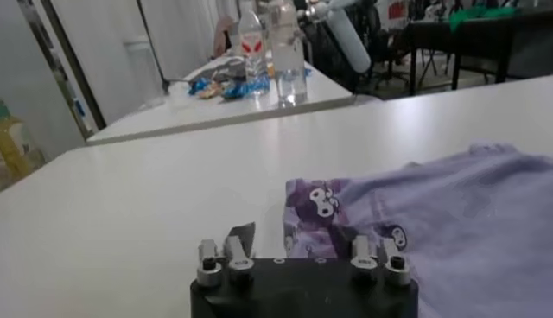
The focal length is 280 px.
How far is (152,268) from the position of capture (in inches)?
9.55

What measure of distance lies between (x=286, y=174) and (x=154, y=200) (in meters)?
0.166

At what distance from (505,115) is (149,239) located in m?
0.481

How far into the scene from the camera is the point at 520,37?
1.755 meters

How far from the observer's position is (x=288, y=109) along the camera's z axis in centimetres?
59.7

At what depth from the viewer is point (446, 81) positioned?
125.63 inches

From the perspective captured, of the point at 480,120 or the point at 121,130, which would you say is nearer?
the point at 480,120

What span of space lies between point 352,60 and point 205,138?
5.974ft

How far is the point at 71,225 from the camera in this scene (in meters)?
0.326

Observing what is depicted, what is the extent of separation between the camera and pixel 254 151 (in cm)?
43.0

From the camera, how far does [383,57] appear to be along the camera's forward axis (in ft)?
11.268

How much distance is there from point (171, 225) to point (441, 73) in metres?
4.027

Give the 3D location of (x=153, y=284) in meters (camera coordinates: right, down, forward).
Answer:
(-0.101, 0.098, 0.225)

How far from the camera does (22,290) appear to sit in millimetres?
242

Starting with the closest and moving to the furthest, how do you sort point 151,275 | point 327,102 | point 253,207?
point 151,275 < point 253,207 < point 327,102

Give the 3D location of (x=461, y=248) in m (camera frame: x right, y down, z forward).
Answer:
(0.128, 0.061, 0.197)

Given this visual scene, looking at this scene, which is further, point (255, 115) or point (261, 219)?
point (255, 115)

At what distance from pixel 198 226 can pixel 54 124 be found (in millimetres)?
676

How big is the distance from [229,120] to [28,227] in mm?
369

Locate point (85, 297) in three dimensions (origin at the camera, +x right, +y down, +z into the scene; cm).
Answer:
(-15.5, 10.8, 22.4)

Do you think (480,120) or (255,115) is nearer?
(480,120)

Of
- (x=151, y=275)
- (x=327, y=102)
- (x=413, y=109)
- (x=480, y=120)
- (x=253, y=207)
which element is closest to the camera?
(x=151, y=275)

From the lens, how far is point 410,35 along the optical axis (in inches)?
101.89
